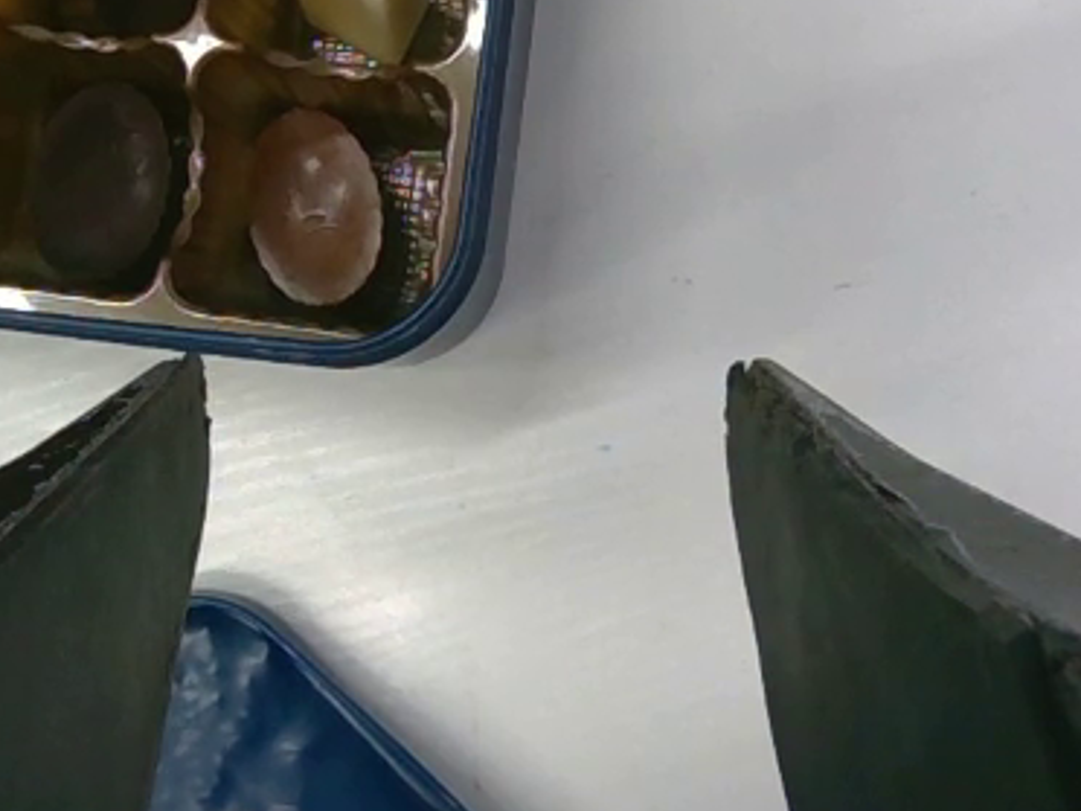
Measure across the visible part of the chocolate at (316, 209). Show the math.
Physical size ~ 2.3 cm
Edges: (254, 209), (382, 209)
Size in the image = 382 - 254 = 128 px
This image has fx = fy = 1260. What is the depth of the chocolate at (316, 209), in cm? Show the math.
Depth = focal length * physical size / size in the image = 1260 * 2.3 / 128 = 22.6 cm
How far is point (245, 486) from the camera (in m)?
0.24
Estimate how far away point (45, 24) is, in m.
0.23
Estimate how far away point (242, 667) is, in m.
0.24
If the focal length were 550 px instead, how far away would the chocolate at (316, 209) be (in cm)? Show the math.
Depth = focal length * physical size / size in the image = 550 * 2.3 / 128 = 9.9 cm
